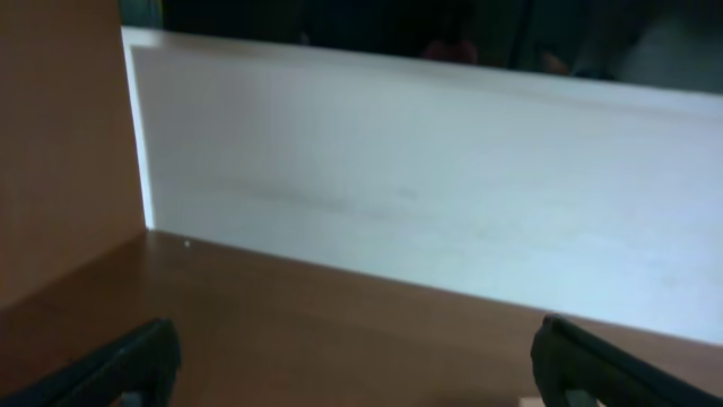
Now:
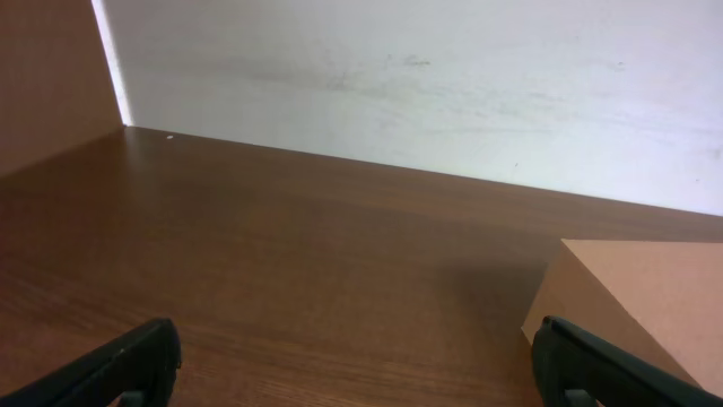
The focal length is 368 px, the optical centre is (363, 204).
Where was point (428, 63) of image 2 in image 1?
[419, 195]
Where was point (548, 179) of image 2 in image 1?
[527, 296]
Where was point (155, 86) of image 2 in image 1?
[178, 196]
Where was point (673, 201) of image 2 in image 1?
[641, 321]
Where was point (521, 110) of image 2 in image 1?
[500, 236]
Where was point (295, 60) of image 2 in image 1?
[303, 185]
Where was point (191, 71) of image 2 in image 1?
[211, 187]
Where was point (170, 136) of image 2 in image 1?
[187, 242]
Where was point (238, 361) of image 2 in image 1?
out of view
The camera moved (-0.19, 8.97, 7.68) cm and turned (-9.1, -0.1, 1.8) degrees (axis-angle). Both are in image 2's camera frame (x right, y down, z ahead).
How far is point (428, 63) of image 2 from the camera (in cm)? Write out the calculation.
Same point in image 1: (419, 195)
Lens distortion: small
Corrected for the turn = (419, 195) rotated by (9.1, 0.1, -1.8) degrees = (419, 134)
Parallax in y = 134 − 63 = 71 px
Pixels from centre = 134 − 204 = -70 px
Depth = (focal length × move down − pixels from centre × move ahead) / parallax = (368 × 8.97 − (-70) × 7.68) / 71 = (3300.96 − (-537.6)) / 71 = 3838.56 / 71 = 54.1 cm
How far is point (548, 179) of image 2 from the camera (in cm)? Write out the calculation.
Same point in image 1: (527, 296)
Lens distortion: small
Corrected for the turn = (527, 296) rotated by (9.1, 0.1, -1.8) degrees = (525, 231)
Parallax in y = 231 − 179 = 52 px
Pixels from centre = 231 − 204 = 27 px
Depth = (focal length × move down − pixels from centre × move ahead) / parallax = (368 × 8.97 − 27 × 7.68) / 52 = (3300.96 − 207.36) / 52 = 3093.6 / 52 = 59.5 cm
